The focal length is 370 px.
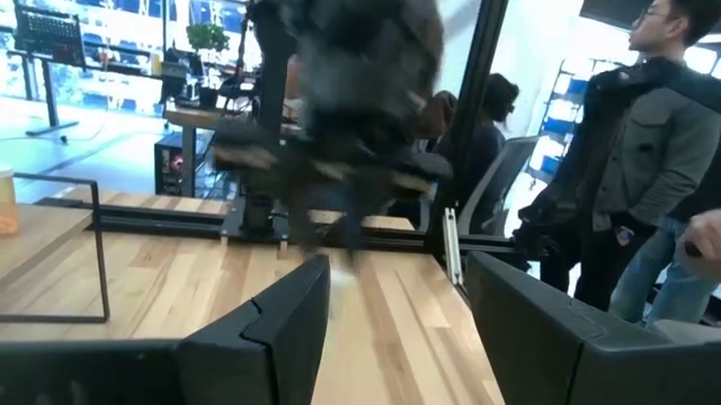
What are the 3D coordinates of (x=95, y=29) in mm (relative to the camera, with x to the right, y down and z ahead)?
(-2546, -1672, 3415)

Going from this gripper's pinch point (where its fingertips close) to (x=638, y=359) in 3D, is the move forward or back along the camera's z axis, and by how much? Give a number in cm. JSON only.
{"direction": "back", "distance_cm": 6.3}

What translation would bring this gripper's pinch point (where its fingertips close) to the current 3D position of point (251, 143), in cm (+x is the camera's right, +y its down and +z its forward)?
(-8.6, -6.1, 13.5)

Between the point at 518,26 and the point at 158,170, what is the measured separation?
3.316m

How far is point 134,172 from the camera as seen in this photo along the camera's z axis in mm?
3064

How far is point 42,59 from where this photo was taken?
346.4cm

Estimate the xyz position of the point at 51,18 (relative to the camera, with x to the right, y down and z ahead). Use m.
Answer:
(-2.892, -1.737, 3.343)

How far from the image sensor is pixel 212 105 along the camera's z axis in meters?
2.012

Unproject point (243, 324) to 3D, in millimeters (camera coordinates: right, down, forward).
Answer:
(-21, 21, 64)

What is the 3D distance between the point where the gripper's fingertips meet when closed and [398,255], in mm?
653

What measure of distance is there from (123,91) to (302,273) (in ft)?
14.601

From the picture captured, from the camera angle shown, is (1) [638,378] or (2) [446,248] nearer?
(1) [638,378]

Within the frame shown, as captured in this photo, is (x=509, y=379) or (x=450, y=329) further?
(x=450, y=329)

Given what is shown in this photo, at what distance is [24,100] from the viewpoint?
356.5cm

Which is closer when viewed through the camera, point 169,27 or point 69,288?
point 69,288

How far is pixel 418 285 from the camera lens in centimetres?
65.6

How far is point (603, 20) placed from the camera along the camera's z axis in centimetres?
374.2

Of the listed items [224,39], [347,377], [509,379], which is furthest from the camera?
[224,39]

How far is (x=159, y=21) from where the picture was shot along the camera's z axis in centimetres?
347.8

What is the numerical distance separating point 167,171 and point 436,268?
229.5 cm

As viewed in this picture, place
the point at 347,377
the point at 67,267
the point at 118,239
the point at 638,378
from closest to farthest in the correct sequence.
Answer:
the point at 638,378 → the point at 347,377 → the point at 67,267 → the point at 118,239

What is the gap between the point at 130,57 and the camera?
11.579ft

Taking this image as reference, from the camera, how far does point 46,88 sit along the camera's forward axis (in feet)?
11.645

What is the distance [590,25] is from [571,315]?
15.604 ft

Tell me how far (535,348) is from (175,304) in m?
0.525

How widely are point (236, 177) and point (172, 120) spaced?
73.18 inches

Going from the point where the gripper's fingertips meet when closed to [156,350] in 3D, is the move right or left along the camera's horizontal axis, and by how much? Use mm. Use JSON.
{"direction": "left", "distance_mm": 30}
